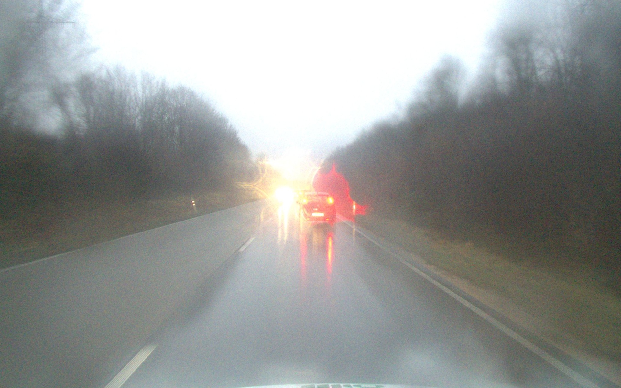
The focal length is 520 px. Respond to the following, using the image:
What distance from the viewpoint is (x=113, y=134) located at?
2972 cm

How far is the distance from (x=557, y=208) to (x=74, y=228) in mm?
16845

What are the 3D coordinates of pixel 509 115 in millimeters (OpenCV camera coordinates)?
(7946, -2955, 21443)

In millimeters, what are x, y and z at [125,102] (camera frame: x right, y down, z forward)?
(-14527, -6457, 39963)

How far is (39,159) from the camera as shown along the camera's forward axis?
64.8ft

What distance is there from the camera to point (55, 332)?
575 cm

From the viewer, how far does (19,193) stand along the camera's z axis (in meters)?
18.3

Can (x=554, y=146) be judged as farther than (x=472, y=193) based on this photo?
No

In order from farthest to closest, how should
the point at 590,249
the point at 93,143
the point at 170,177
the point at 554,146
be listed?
the point at 170,177
the point at 93,143
the point at 554,146
the point at 590,249

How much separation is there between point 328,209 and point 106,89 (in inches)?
872

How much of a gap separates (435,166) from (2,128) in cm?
2157

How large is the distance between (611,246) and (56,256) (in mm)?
13896

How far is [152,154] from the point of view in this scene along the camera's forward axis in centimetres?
3652

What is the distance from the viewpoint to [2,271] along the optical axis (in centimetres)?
939

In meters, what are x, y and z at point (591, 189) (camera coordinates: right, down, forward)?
(7.18, -0.03, 13.59)

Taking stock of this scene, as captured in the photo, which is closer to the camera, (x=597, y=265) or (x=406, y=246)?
(x=597, y=265)

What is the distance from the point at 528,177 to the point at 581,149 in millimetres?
3799

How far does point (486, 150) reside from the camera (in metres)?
21.4

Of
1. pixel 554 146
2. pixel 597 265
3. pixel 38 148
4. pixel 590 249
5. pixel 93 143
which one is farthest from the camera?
pixel 93 143

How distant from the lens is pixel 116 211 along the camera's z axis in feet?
84.2

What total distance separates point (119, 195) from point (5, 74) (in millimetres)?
11897

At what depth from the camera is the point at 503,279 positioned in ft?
29.5

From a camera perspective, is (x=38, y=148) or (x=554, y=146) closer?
(x=554, y=146)
